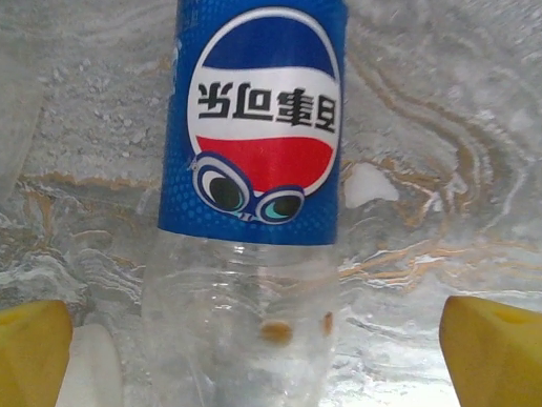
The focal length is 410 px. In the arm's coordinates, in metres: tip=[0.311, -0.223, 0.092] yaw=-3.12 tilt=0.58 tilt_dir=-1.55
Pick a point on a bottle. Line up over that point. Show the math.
Bottle: at (241, 286)
Spot straight below the gripper: (254, 277)
Offset right in the picture ≈ -0.005 m
Offset up in the picture ≈ -0.004 m
Picture right, in the arm's axes = (cos(yaw), sin(yaw)) = (cos(-3.12), sin(-3.12)) = (-1.000, -0.022)
Picture up, in the arm's axes = (-sin(yaw), cos(yaw)) = (0.022, -1.000)
Move = offset right · picture right + offset up · picture up = -0.005 · (-1.000, -0.022) + (-0.004) · (0.022, -1.000) = (0.005, 0.004) m
Goal = tip + move = (0.311, -0.223) + (0.005, 0.004) = (0.316, -0.219) m
Distance to move = √(0.005² + 0.004²) = 0.006 m
Lined up to begin with (within 0.02 m)? 0.006 < 0.02, so yes
